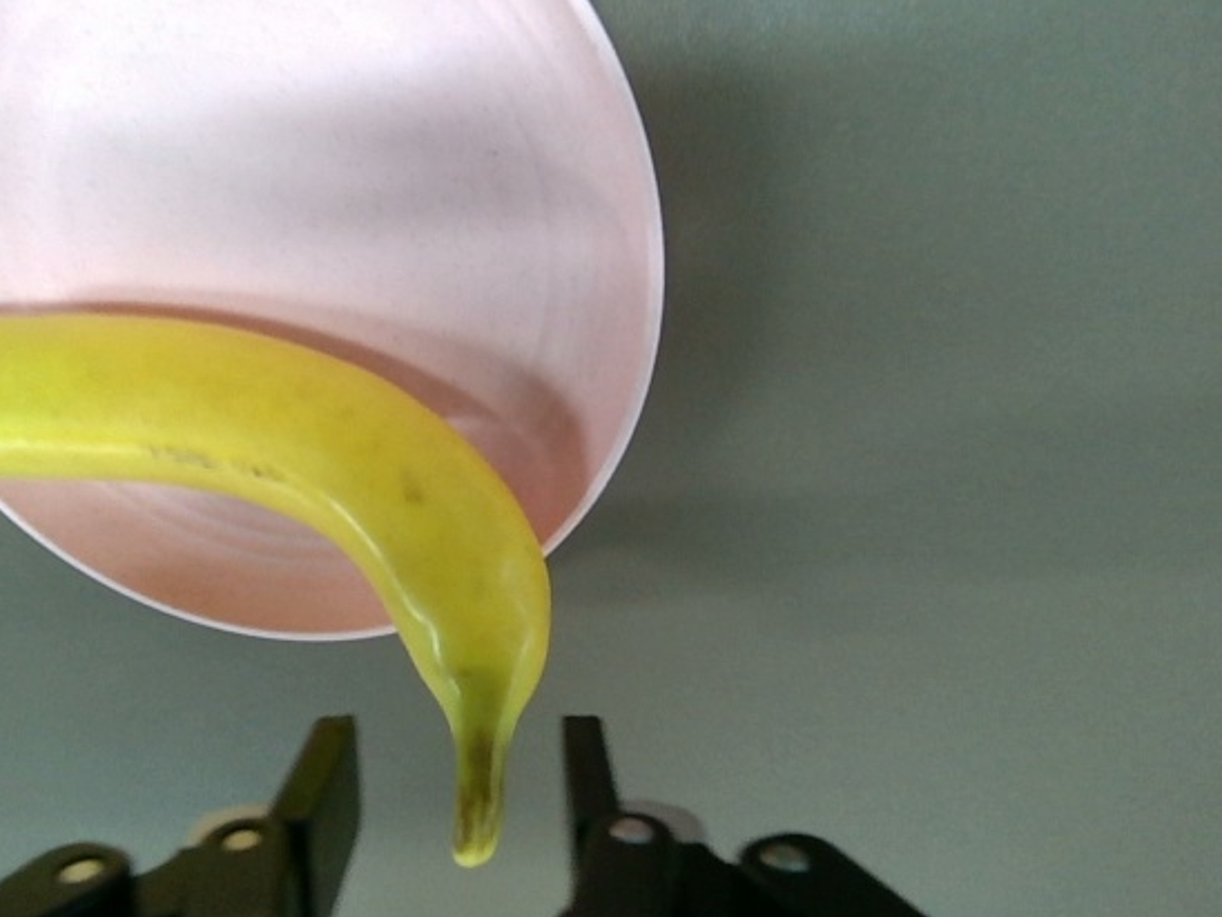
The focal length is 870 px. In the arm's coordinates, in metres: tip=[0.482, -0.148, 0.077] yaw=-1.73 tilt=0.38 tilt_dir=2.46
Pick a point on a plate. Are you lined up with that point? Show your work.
Plate: pixel (244, 221)
Going straight down, the gripper lands at: (477, 696)
Gap right in the image: about -0.067 m
Gap up in the image: about 0.085 m
Image right, in the arm's axes = (cos(yaw), sin(yaw)) = (cos(-1.73), sin(-1.73)) = (-0.159, -0.987)
Image up, in the arm's axes = (-sin(yaw), cos(yaw)) = (0.987, -0.159)
Move = gap right * image right + gap up * image up = -0.067 * (-0.159, -0.987) + 0.085 * (0.987, -0.159) = (0.095, 0.053) m
New position = tip + move = (0.482, -0.148) + (0.095, 0.053) = (0.577, -0.095) m
Length of the move = sqrt(0.095^2 + 0.053^2) = 0.109 m
Lined up (within 0.02 m)? 0.109 >= 0.02, so no
